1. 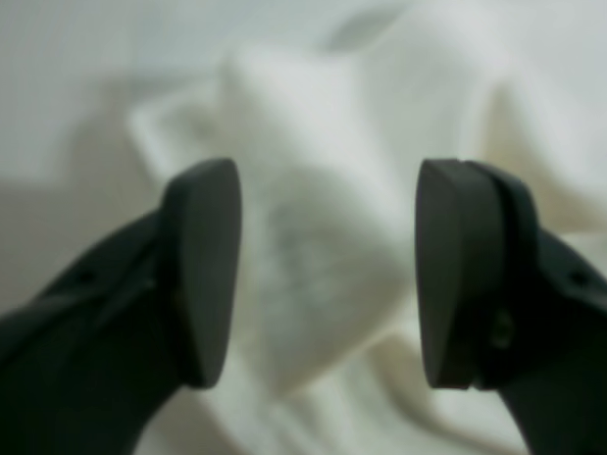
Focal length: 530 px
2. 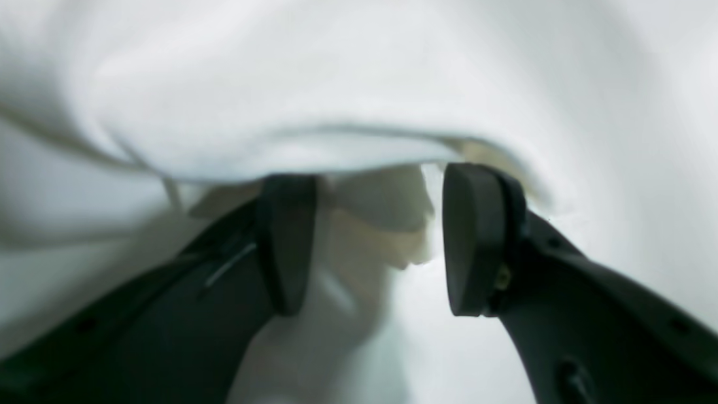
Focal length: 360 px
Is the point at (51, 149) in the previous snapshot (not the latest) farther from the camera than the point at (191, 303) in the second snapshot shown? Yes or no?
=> Yes.
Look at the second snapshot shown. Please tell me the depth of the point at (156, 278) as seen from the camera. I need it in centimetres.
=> 6.7
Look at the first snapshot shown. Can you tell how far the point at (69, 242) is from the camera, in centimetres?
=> 17.3
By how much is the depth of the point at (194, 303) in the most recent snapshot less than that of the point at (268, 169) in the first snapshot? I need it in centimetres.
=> 9.2
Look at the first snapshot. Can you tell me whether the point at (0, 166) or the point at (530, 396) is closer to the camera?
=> point at (530, 396)
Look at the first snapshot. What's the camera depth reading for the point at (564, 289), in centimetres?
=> 7.5
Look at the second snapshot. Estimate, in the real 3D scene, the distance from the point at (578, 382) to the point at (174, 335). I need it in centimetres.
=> 7.6
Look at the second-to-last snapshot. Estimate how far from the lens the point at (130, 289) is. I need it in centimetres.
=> 8.2
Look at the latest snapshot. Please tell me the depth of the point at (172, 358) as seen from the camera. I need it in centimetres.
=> 6.6
